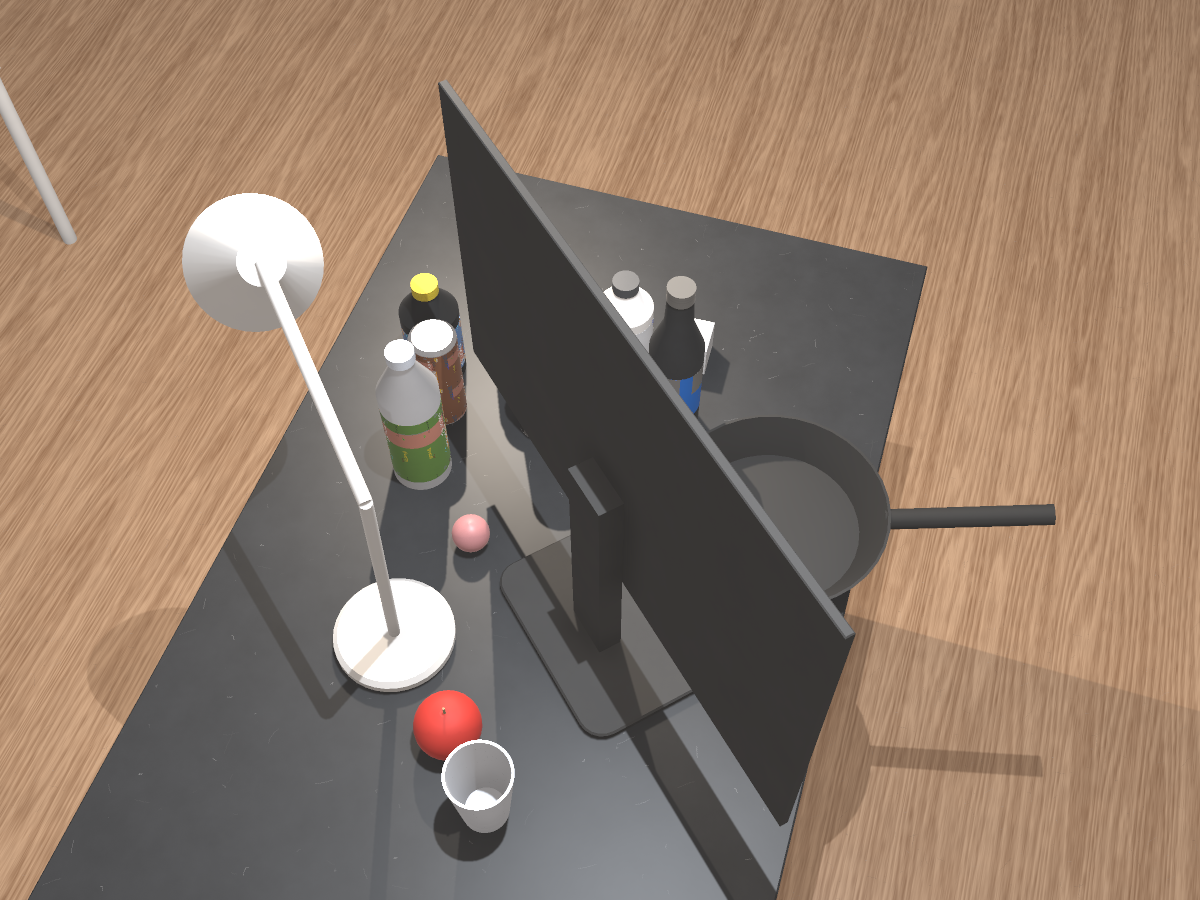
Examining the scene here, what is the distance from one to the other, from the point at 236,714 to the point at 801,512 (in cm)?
63.0

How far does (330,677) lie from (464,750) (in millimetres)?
207

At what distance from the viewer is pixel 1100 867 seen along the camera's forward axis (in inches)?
79.06

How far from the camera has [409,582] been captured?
1.376 meters

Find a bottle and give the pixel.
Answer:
[413,419]

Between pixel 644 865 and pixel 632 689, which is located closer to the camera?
pixel 644 865

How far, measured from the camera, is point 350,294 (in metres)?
2.654

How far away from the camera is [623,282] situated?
1.443 meters

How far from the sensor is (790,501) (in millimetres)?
1447

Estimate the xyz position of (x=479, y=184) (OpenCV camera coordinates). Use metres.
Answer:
(-0.103, -0.226, 1.116)

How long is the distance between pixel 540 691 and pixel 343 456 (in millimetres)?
403

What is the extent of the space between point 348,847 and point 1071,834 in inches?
50.23

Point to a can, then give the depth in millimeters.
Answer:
(441, 363), 1413 millimeters

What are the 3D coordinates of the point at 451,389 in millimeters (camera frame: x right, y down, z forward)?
(-165, -67, 1457)

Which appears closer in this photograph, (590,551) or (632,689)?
(590,551)

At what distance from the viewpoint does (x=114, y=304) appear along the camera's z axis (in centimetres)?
264.1

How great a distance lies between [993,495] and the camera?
2383 mm

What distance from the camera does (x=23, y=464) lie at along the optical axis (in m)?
2.425
